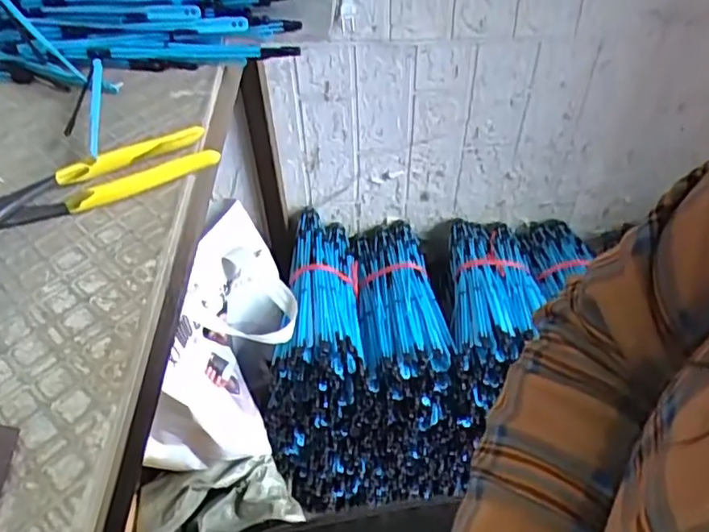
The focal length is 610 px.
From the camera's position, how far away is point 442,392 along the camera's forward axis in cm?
80.4

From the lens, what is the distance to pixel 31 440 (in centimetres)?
30.7

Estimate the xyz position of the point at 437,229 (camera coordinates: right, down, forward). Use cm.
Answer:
(13.6, -6.0, 100.1)

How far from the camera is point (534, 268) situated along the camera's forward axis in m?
0.90

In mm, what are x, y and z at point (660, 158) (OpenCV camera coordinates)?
(438, -154, 880)

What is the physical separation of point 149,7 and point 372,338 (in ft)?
1.55

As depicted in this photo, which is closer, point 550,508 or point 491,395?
point 550,508

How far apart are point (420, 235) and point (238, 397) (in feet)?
1.31

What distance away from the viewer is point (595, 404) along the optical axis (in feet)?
1.02

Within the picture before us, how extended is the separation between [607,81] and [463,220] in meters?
0.31

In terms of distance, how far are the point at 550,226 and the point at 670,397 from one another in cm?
75.9

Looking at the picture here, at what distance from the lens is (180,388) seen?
747 millimetres

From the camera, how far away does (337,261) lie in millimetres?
903

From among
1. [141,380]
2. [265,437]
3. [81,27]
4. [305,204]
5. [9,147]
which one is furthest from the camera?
[305,204]

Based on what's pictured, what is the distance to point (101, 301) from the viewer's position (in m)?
0.37

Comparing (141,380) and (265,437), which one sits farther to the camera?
(265,437)

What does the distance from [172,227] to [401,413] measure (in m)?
0.52

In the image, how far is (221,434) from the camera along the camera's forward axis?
0.79m

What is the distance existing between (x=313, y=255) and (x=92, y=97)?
438mm

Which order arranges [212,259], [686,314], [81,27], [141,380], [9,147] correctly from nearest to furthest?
1. [686,314]
2. [141,380]
3. [9,147]
4. [81,27]
5. [212,259]

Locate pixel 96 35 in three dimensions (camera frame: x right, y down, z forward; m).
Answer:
(-0.227, -0.203, 0.541)

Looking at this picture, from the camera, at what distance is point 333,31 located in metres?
0.76
